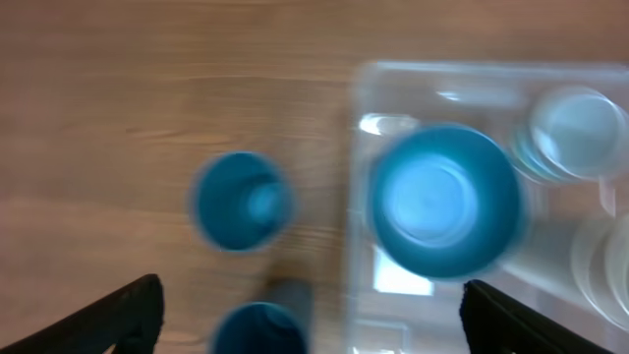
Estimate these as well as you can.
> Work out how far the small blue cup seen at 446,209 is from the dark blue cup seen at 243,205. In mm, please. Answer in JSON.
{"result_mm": 266}
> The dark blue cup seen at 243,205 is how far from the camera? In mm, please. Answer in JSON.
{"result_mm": 438}
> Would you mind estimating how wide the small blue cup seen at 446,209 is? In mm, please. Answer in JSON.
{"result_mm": 164}
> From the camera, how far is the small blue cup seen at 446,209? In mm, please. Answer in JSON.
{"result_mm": 399}
